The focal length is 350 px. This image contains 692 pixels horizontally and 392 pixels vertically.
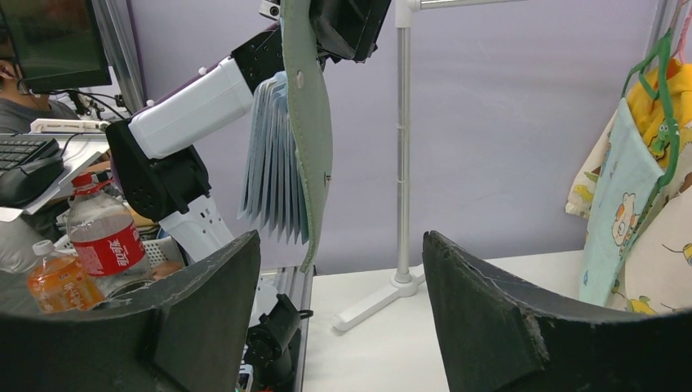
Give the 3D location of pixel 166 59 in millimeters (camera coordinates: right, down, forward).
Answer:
(-343, -266, 674)

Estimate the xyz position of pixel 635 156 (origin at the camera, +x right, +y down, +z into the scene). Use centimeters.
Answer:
(39.2, -5.5, 47.0)

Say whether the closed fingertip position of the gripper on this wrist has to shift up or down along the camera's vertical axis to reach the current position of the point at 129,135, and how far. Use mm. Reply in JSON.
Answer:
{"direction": "up", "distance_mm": 88}

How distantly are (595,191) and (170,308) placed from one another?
0.819 m

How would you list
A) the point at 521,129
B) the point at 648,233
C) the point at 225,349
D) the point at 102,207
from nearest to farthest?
the point at 225,349, the point at 648,233, the point at 102,207, the point at 521,129

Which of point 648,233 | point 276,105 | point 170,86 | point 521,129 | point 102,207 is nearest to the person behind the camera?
point 276,105

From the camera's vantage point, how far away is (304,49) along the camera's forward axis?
0.149 m

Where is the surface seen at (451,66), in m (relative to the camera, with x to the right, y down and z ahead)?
(0.210, -0.255, 0.687)

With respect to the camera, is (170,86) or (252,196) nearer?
(252,196)

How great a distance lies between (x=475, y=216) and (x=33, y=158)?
857 millimetres

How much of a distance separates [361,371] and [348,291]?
20.4cm

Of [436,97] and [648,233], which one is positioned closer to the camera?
[648,233]

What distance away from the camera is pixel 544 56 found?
679 millimetres

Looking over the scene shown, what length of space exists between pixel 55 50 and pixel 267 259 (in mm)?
573

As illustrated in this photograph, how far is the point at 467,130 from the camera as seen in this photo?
740mm

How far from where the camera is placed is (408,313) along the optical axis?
27.35 inches

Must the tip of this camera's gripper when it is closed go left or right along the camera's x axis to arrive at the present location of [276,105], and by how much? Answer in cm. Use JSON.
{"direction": "left", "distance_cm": 2.3}

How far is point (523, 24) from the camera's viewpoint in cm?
65.6

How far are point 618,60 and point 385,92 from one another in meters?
0.455

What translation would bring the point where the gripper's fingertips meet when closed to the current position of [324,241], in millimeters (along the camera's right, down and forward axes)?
(-46, 89, 699)

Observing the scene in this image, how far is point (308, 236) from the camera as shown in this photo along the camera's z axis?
14.7 centimetres

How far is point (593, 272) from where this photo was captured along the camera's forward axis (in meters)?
0.551

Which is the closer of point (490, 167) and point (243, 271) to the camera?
point (243, 271)

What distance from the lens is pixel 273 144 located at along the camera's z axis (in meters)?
0.133

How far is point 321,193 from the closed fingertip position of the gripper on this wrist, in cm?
2.2

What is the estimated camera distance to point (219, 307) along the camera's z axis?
3.95 inches

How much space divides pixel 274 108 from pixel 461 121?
2.204 feet
